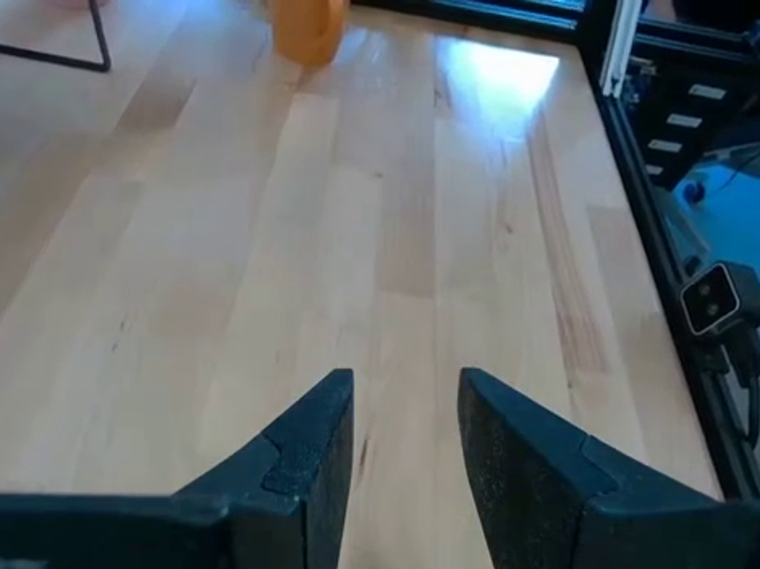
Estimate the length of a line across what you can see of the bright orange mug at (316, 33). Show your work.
Real size ≈ 7.3 cm
Opposite edges: (274, 33), (342, 33)
Size in pixels = 342 - 274 = 68 px
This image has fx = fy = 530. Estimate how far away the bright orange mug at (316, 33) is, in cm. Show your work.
Distance from the camera = focal length · real size / size in pixels = 530 · 7.3 / 68 = 56.9 cm
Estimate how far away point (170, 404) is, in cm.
31.5
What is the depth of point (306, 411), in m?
0.083
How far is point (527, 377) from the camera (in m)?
0.366
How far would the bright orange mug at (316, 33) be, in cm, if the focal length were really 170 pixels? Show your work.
Distance from the camera = focal length · real size / size in pixels = 170 · 7.3 / 68 = 18.2 cm
